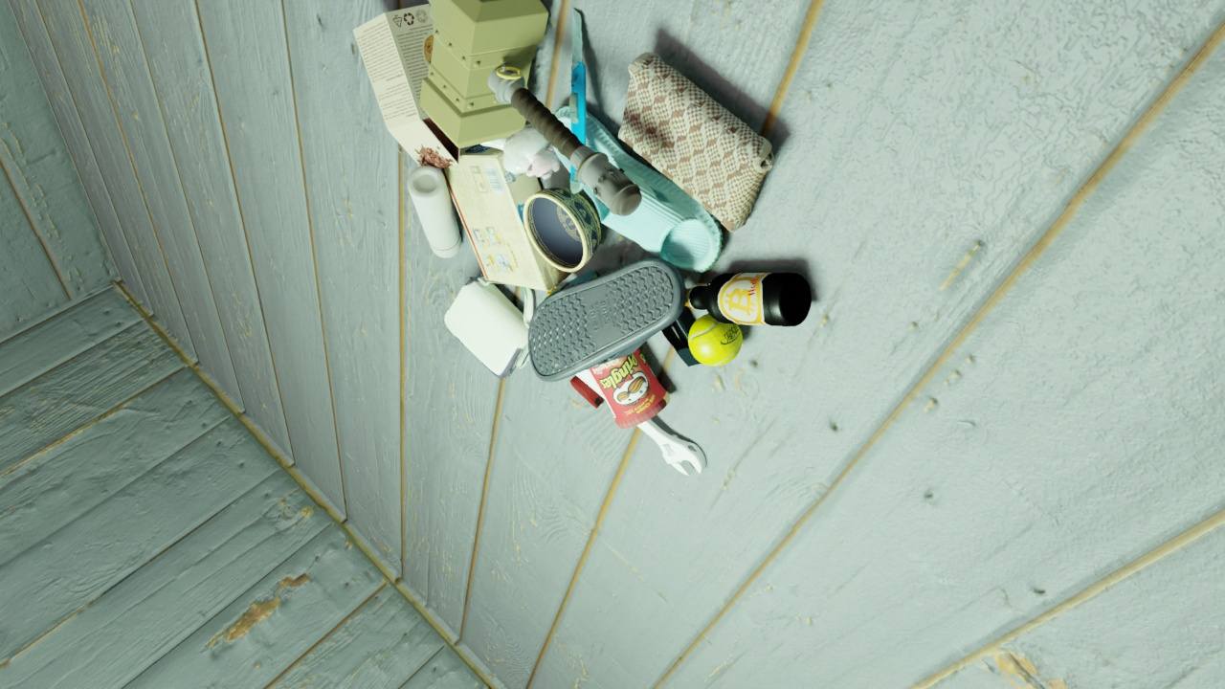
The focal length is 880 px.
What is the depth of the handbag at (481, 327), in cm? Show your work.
Opposite edges: (457, 294), (526, 357)
Actual span across the view ≈ 15.0 cm
Span in the image = √((526 - 457)² + (357 - 294)²) = 93 px
Distance from the camera = focal length · actual span / span in the image = 880 · 15.0 / 93 = 141.9 cm
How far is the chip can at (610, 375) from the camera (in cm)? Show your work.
Opposite edges: (624, 272), (624, 428)
Actual span across the view ≈ 21.9 cm
Span in the image = 428 - 272 = 156 px
Distance from the camera = focal length · actual span / span in the image = 880 · 21.9 / 156 = 123.5 cm
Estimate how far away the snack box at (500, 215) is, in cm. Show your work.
Opposite edges: (486, 149), (525, 287)
Actual span across the view ≈ 20.5 cm
Span in the image = √((525 - 486)² + (287 - 149)²) = 143 px
Distance from the camera = focal length · actual span / span in the image = 880 · 20.5 / 143 = 126.2 cm
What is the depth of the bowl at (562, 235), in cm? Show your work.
Opposite edges: (562, 188), (562, 271)
Actual span across the view ≈ 10.9 cm
Span in the image = 271 - 188 = 83 px
Distance from the camera = focal length · actual span / span in the image = 880 · 10.9 / 83 = 115.6 cm
